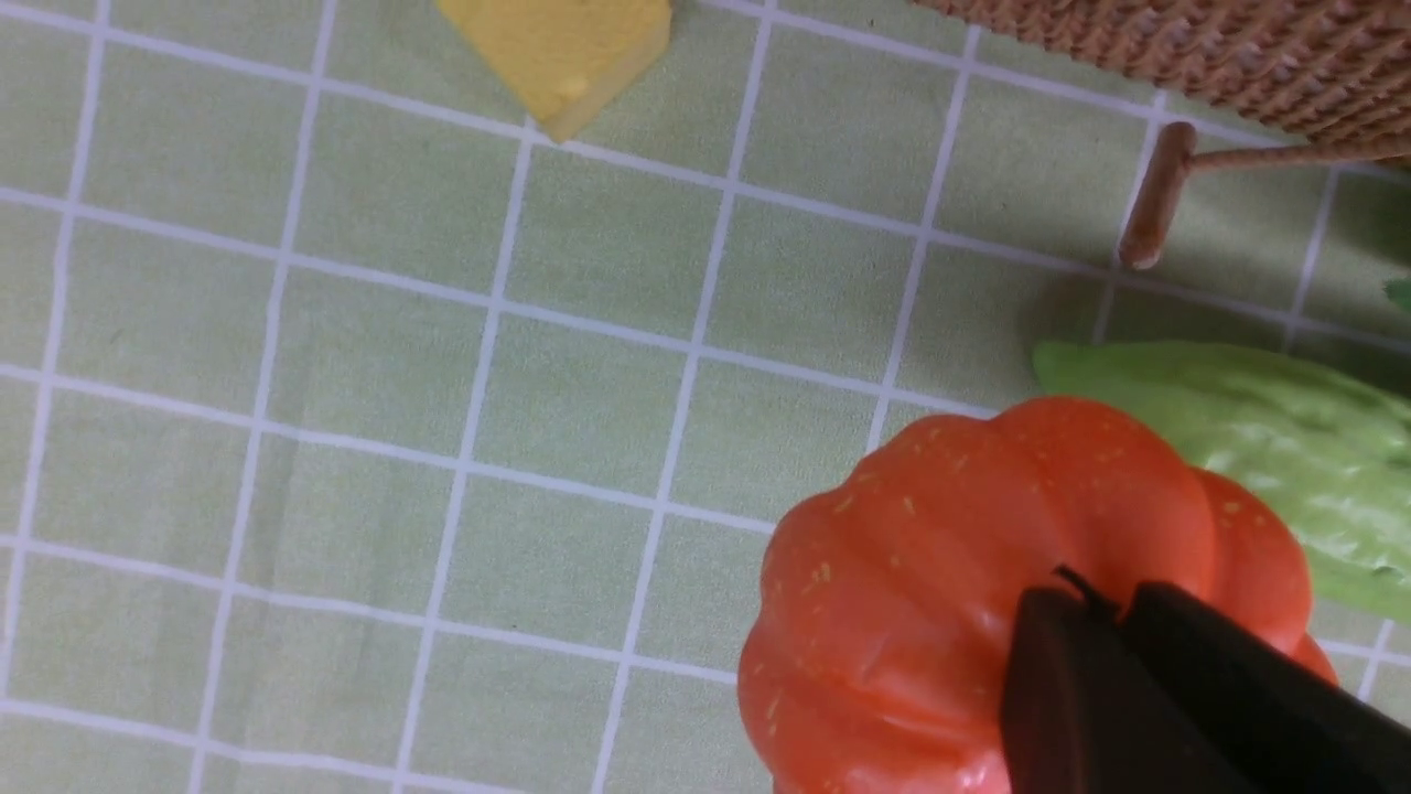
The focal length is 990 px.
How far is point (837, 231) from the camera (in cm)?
23.6
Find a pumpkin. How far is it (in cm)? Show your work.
Location: (938, 551)
Edges: (737, 685), (1260, 502)
Apparent size = √((1260 - 737)² + (685 - 502)²) = 554 px
Actual size ≈ 7.2 cm
Distance from the camera = focal length × actual size / apparent size = 990 × 7.2 / 554 = 12.9 cm
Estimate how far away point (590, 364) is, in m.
0.24
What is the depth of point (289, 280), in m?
0.23
